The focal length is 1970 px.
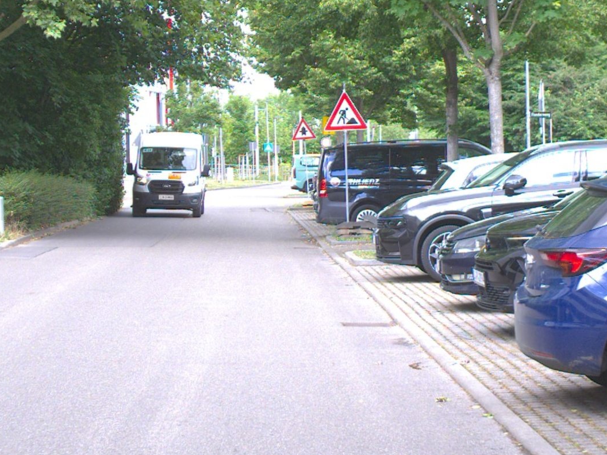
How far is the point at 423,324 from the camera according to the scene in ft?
61.7

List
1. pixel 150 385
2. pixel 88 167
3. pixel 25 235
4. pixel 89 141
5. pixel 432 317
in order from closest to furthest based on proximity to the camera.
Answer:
pixel 150 385 < pixel 432 317 < pixel 25 235 < pixel 89 141 < pixel 88 167

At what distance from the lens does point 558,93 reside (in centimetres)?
7352

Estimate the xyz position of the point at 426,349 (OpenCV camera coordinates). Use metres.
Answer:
(1.03, 1.02, 16.61)

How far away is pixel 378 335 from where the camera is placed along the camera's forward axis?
1805cm

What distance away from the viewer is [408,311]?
20.3 m

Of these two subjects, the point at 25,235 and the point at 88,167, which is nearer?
the point at 25,235

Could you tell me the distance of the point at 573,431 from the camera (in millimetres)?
11223

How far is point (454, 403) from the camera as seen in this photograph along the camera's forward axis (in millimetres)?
12829

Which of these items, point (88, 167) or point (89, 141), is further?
point (88, 167)

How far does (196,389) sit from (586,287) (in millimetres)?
3363

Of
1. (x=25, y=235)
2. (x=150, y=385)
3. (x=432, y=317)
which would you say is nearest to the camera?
(x=150, y=385)

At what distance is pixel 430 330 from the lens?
715 inches

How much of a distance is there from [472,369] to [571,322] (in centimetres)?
340

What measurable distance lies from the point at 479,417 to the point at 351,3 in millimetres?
22689

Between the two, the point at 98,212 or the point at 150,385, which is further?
the point at 98,212

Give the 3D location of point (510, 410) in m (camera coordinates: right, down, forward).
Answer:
(1.28, 1.13, 12.29)

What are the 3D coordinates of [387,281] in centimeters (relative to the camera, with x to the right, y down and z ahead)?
(109, 69, 2547)

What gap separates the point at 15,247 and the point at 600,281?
25.0 meters

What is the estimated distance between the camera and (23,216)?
38549 millimetres

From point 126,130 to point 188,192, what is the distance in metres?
2.52

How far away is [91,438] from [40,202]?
28429mm

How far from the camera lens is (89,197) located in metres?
48.5
